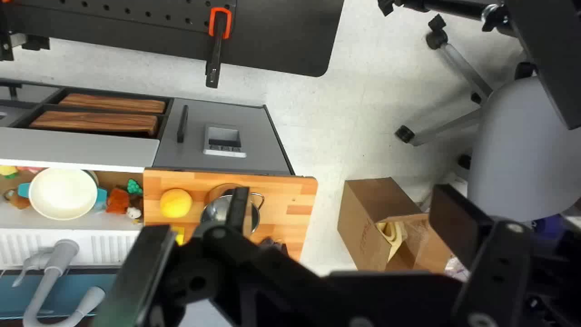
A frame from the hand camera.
- Tell me how far into the scene the spot at pixel [509, 252] sits, measured from the camera.
a) 24mm
b) 48mm
c) 96mm
d) 191mm
- c
- Looking at this photo, what's the depth of the spot at pixel [519, 113]?
a) 907mm
b) 1440mm
- a
- Tell me the distance from the camera to the spot at pixel [391, 216].
a) 2562mm
b) 914mm
c) 1817mm
d) 1289mm
- d
- Need to know the nearer one: the spot at pixel [245, 200] or the spot at pixel [233, 29].
a) the spot at pixel [233, 29]
b) the spot at pixel [245, 200]
- b
